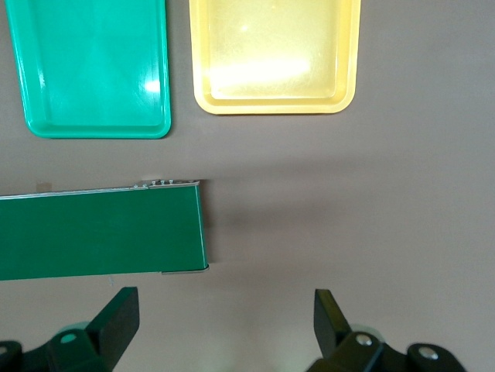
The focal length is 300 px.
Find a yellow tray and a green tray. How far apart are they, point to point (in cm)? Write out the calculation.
Yellow tray: at (268, 56), depth ≈ 50.3 cm
Green tray: at (91, 56), depth ≈ 50.9 cm
Gap across the image ≈ 30.3 cm
Depth gap = 50.9 - 50.3 = 0.6 cm
Distance = √(gap across the image² + depth gap²) = √(30.3² + 0.6²) = 30.3 cm
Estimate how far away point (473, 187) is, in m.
0.55
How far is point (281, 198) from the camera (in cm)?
56.3
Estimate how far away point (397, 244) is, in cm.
58.1
